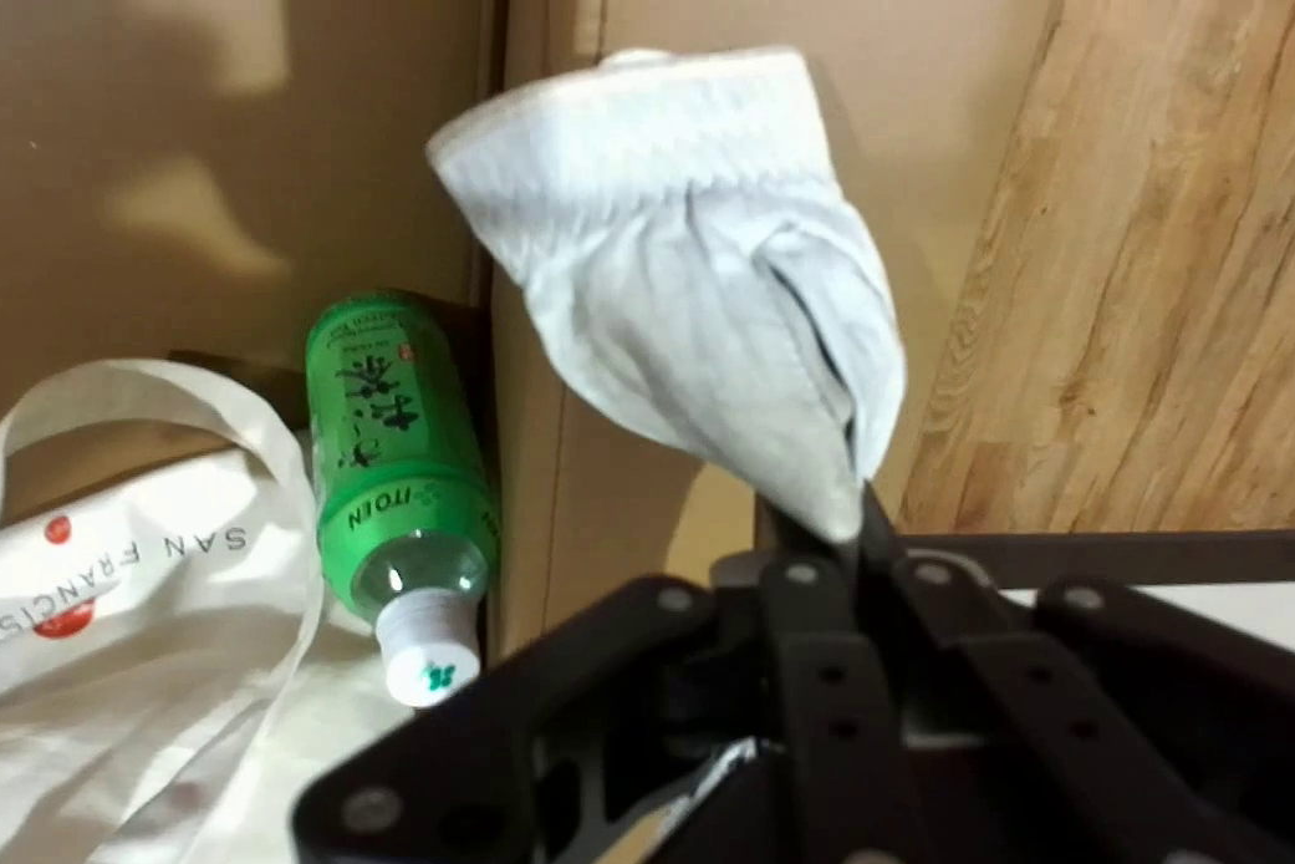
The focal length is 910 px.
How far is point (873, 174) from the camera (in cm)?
20.1
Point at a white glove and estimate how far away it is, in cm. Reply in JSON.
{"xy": [699, 286], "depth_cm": 14.9}
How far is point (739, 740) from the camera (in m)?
0.13
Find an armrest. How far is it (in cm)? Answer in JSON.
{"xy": [631, 511], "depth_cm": 23.3}
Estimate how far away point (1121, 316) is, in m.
1.10
